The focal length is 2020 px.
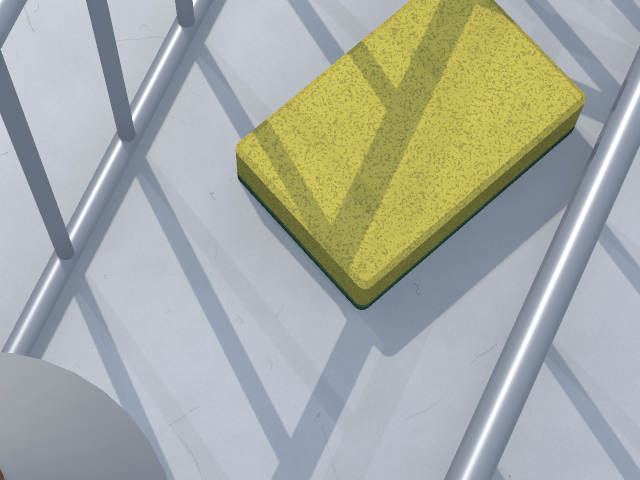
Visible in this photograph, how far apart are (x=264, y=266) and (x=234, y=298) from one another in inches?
0.61

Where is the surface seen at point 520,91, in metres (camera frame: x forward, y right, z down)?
(0.685, 0.068, -0.050)

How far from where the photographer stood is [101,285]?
0.70 m

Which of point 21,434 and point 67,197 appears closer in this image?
point 21,434

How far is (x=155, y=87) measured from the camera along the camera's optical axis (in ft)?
2.32

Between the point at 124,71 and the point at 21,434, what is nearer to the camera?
the point at 21,434

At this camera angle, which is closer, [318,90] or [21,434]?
[21,434]

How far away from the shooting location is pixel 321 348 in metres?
0.69

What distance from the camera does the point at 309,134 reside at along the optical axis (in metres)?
0.68

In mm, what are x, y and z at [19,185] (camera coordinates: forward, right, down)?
(706, -105, -19)

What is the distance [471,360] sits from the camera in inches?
27.23

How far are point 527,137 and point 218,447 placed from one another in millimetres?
148

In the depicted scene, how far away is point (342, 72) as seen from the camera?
68.5 centimetres

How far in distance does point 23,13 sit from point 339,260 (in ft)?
0.50

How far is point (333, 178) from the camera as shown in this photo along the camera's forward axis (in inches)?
26.57

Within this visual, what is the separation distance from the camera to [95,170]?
70.8 centimetres

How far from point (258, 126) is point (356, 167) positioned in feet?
0.12

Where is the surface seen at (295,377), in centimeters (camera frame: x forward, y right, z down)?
(68.9, -0.8, 4.7)

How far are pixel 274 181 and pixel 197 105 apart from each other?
0.06 metres

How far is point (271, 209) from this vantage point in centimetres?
69.6

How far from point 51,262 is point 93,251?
0.058 ft
